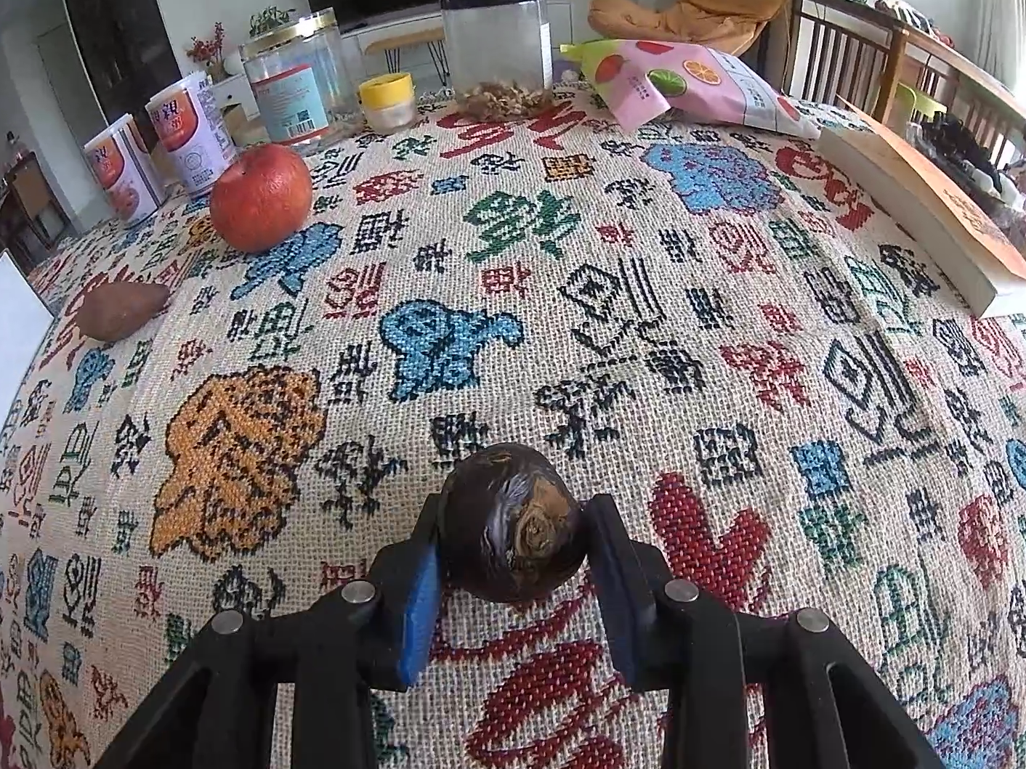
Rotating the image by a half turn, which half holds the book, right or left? left
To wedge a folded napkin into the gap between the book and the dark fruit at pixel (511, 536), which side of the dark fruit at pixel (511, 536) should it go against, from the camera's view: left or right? right
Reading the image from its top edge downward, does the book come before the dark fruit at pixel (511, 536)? yes
